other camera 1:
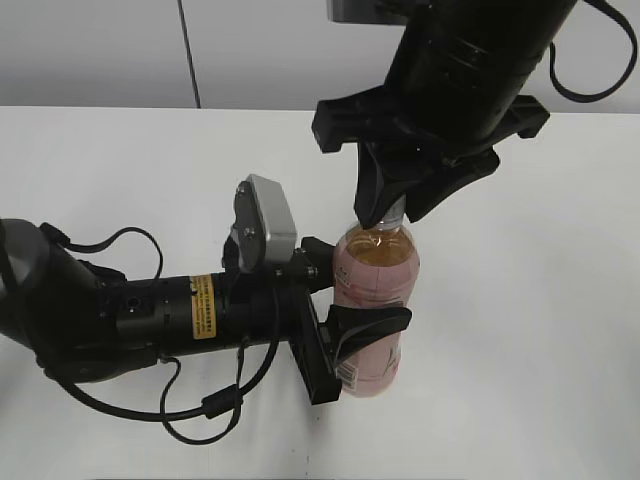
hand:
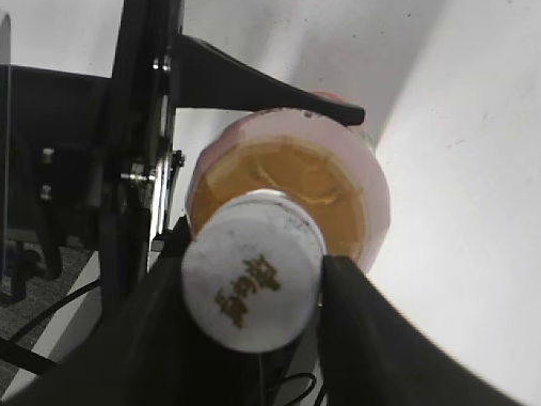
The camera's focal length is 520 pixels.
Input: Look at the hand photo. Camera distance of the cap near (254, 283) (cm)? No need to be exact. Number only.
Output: 10
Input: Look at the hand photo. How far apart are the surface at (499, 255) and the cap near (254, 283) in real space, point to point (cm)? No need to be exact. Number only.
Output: 24
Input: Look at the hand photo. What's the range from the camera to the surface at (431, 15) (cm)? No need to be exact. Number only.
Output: 27
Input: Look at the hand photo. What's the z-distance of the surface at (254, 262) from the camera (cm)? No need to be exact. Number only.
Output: 10
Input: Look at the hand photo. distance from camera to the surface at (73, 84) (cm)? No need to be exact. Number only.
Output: 17
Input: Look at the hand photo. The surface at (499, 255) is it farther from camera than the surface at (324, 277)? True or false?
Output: True
